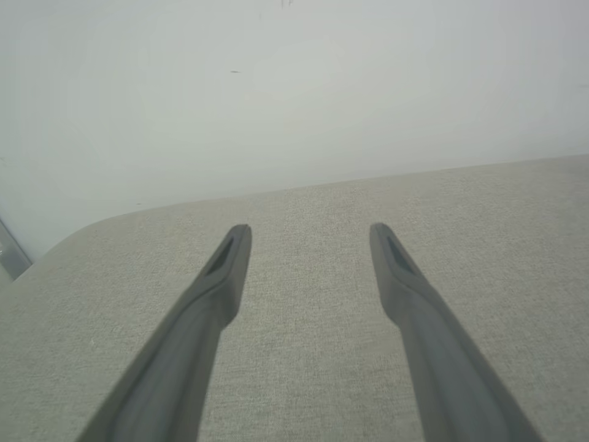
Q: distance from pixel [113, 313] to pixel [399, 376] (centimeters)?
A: Roughly 25.2 cm.
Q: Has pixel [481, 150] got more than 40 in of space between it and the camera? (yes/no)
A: no
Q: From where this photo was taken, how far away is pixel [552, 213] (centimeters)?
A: It's roughly 28.4 cm from the lens.
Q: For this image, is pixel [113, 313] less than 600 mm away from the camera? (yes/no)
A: yes
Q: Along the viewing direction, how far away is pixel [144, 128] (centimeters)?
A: It's 58.8 cm away.
